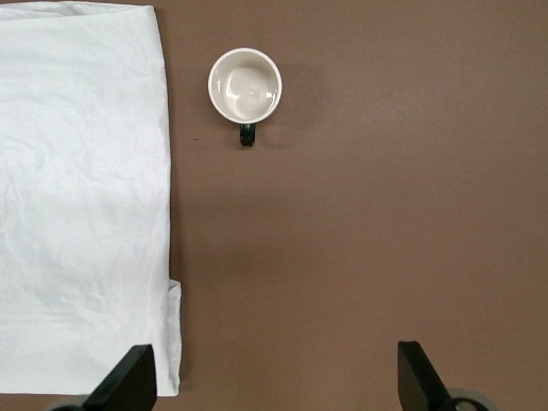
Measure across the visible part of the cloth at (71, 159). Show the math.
True size ~ 60.1 cm
Edges: (71, 2), (71, 393)
Apparent size = 393 - 2 = 391 px
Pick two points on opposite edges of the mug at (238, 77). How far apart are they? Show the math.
True size ~ 10.9 cm
Edges: (222, 55), (267, 116)
Apparent size = sqrt((267 - 222)**2 + (116 - 55)**2) = 76 px
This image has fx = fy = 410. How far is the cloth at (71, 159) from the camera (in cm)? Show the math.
Distance from the camera = focal length * true size / apparent size = 410 * 60.1 / 391 = 63.0 cm
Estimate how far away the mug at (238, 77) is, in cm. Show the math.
Distance from the camera = focal length * true size / apparent size = 410 * 10.9 / 76 = 58.8 cm
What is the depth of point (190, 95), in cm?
61.4
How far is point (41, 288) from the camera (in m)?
0.63
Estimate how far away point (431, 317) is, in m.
0.65
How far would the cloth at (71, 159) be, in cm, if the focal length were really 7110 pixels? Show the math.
Distance from the camera = focal length * true size / apparent size = 7110 * 60.1 / 391 = 1092.9 cm
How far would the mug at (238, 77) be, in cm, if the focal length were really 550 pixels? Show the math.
Distance from the camera = focal length * true size / apparent size = 550 * 10.9 / 76 = 78.9 cm
